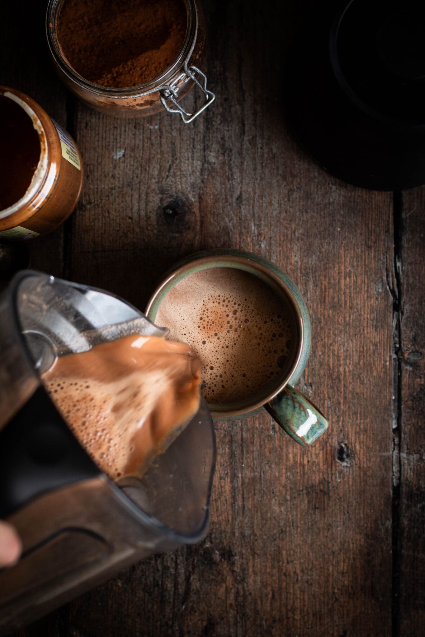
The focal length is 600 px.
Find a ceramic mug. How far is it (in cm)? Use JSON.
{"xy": [298, 354], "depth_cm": 31.4}
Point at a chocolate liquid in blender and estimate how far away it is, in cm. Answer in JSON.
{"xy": [126, 399], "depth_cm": 29.5}
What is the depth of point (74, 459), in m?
0.24
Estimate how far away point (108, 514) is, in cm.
23.2
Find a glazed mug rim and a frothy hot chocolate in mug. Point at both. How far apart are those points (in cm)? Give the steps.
Glazed mug rim: at (254, 270), depth ~ 32.2 cm
Frothy hot chocolate in mug: at (230, 330), depth ~ 34.5 cm
Difference across the image ~ 3.5 cm
Depth difference = 34.5 - 32.2 = 2.3 cm
Distance = sqrt(difference across the image**2 + depth difference**2) = sqrt(3.5**2 + 2.3**2) = 4.2 cm
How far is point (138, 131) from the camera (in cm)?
37.7
